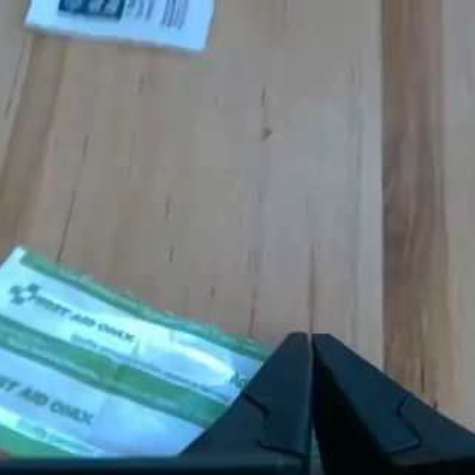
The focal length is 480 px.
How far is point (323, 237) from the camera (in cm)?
12.3
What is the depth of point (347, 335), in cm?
11.6
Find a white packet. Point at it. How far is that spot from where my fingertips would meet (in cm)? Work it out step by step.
Where the fingertips would meet: at (317, 352), depth ≈ 10.9 cm
White packet: at (130, 27), depth ≈ 13.9 cm
Forward = object depth − fingertip depth = 13.9 − 10.9 = 3.0 cm
Right of the fingertips ≈ -5.1 cm
Down from the fingertips ≈ -8.9 cm
Distance = √(forward² + right² + down²) = √(3.0² + (-5.1)² + (-8.9)²) = 10.7 cm
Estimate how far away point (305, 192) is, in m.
0.126
